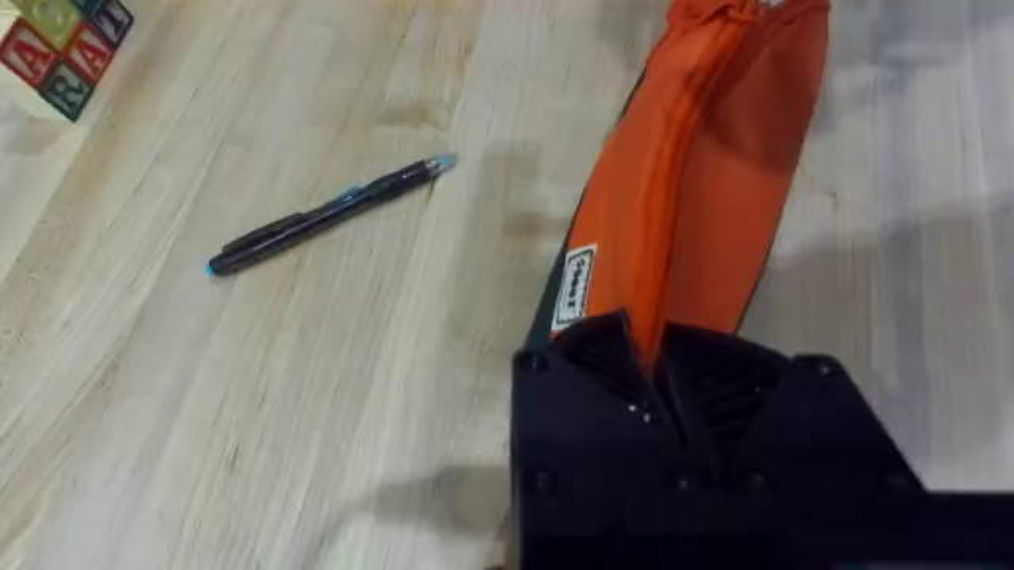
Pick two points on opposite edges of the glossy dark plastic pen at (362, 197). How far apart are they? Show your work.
Physical span ≈ 14.6 cm
Edges: (206, 269), (454, 156)
Apparent span = √((454 − 206)² + (269 − 156)²) = 273 px
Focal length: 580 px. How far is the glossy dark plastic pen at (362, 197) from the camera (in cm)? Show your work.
Distance from the camera = focal length × physical span / apparent span = 580 × 14.6 / 273 = 31.0 cm
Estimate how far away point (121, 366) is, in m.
0.295
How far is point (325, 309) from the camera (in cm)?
29.8
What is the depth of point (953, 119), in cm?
31.0
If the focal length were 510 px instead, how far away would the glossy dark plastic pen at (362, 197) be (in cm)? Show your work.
Distance from the camera = focal length × physical span / apparent span = 510 × 14.6 / 273 = 27.3 cm
